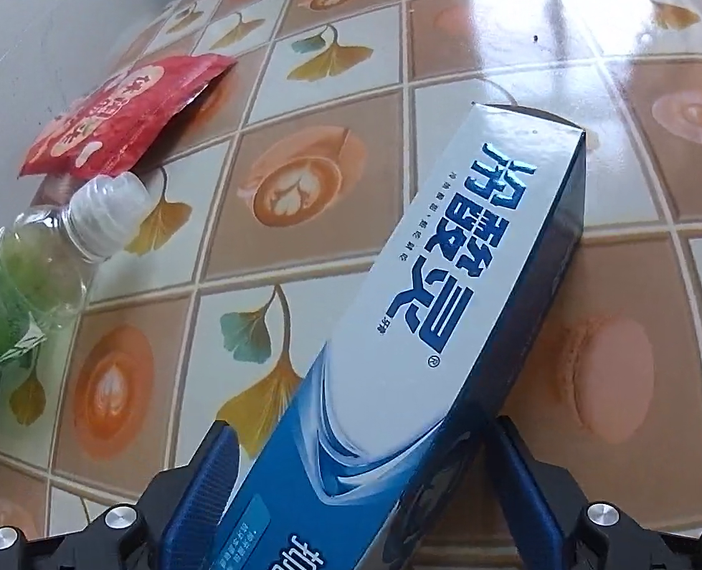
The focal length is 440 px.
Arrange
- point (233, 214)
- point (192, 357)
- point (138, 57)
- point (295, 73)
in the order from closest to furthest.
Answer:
point (192, 357) < point (233, 214) < point (295, 73) < point (138, 57)

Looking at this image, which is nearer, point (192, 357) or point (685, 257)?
point (685, 257)

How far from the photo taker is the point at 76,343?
0.21m

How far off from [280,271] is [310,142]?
0.232 ft

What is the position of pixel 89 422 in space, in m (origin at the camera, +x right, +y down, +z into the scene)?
(-0.131, 0.065, 0.184)

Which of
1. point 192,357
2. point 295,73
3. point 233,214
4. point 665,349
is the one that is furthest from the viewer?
point 295,73

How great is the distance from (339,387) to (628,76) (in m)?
0.18

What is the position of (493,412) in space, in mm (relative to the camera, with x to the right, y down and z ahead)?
(39, 35, 113)

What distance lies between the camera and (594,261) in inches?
5.03

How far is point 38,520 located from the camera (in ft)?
0.56

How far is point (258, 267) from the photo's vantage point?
0.18m

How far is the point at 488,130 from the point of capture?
110 millimetres

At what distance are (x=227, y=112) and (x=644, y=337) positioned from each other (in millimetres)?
248

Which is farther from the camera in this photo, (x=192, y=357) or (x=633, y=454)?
(x=192, y=357)

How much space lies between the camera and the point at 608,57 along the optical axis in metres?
0.16

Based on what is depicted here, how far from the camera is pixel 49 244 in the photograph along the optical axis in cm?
18.4

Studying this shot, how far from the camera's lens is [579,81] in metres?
0.16

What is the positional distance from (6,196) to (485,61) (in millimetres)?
435

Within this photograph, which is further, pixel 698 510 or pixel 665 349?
pixel 665 349

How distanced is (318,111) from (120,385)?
0.17 meters

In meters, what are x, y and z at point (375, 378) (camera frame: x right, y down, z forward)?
(0.005, 0.020, 0.091)

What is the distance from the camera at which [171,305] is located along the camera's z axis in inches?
7.57

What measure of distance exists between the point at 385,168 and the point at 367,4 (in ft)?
0.53
